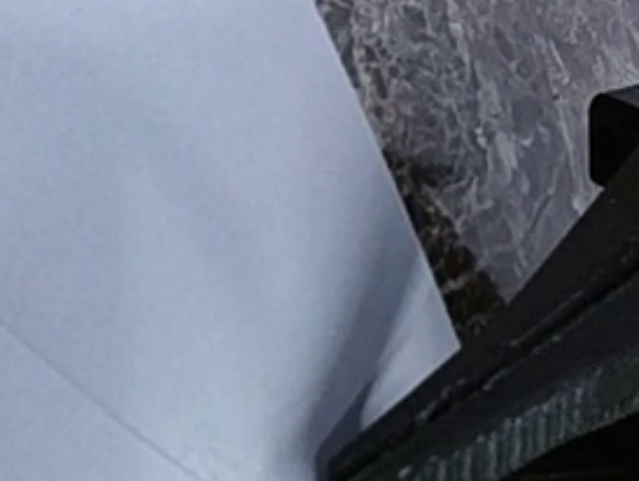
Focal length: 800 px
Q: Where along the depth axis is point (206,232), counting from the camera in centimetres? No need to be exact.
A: 10
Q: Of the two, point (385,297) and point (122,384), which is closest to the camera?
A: point (122,384)
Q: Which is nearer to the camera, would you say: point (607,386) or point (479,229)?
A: point (607,386)
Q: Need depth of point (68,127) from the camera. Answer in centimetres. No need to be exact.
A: 9
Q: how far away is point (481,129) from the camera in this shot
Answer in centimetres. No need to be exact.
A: 17
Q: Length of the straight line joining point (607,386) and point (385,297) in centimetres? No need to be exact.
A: 4
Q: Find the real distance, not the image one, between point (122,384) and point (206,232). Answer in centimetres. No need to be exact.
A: 2
